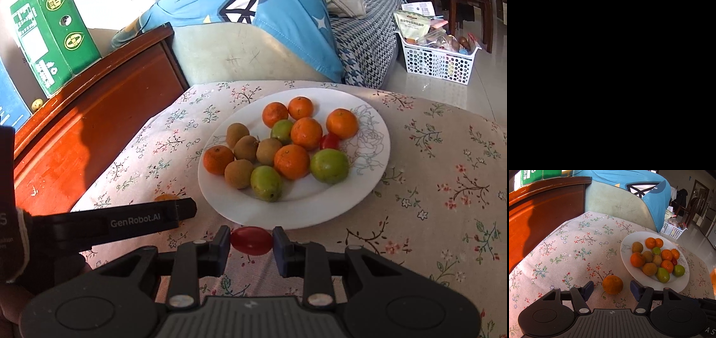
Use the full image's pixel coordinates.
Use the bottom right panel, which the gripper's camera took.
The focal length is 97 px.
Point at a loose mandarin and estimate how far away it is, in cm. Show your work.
Location: (612, 284)
Edges: (602, 285), (623, 285)
Span in the image = 623 - 602 = 21 px
Real span: about 3.4 cm
Distance from the camera = focal length * real span / span in the image = 97 * 3.4 / 21 = 15.7 cm
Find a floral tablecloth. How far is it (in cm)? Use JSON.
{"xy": [571, 252], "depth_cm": 21.2}
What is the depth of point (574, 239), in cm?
24.3
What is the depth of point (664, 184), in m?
0.205
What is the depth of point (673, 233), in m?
1.022
